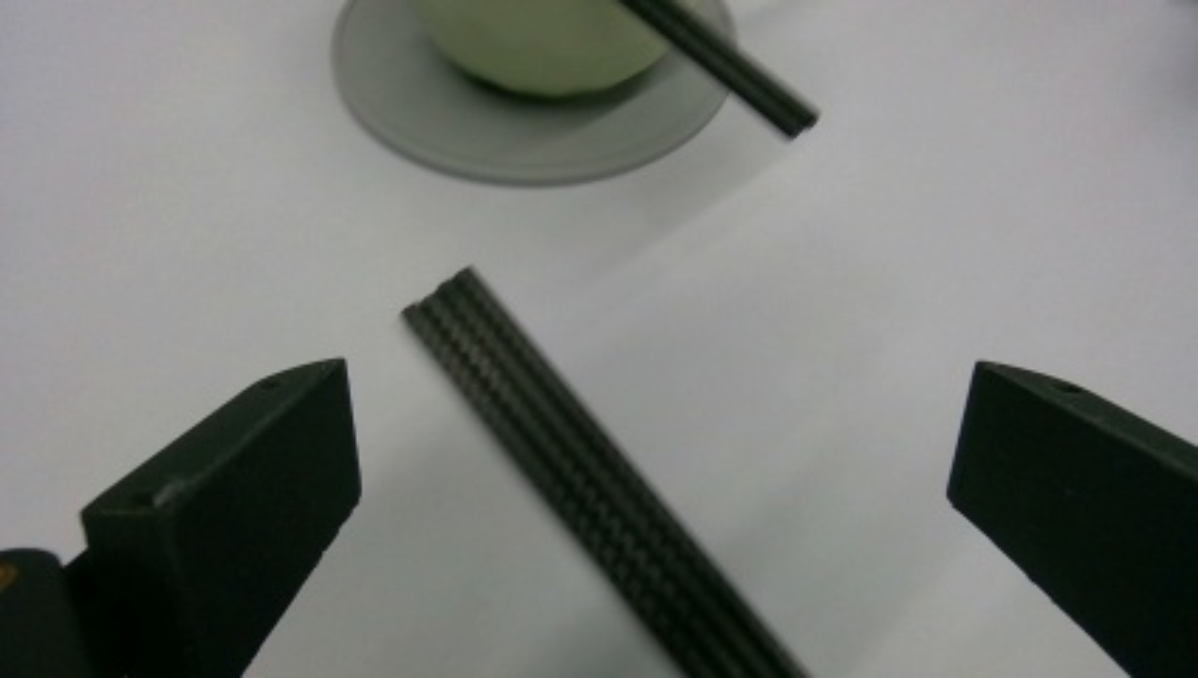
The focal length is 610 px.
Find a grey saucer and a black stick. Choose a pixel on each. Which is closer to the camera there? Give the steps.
Grey saucer: pixel (425, 108), depth ≈ 22.0 cm
Black stick: pixel (594, 490), depth ≈ 15.7 cm
Depths: 15.7 < 22.0
Closer to the camera: black stick
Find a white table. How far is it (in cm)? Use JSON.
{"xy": [182, 241], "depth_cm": 19.4}
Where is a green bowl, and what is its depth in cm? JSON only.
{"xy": [546, 43], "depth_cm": 18.0}
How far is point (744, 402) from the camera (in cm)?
17.4
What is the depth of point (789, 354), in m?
0.182
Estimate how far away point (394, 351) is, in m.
0.178
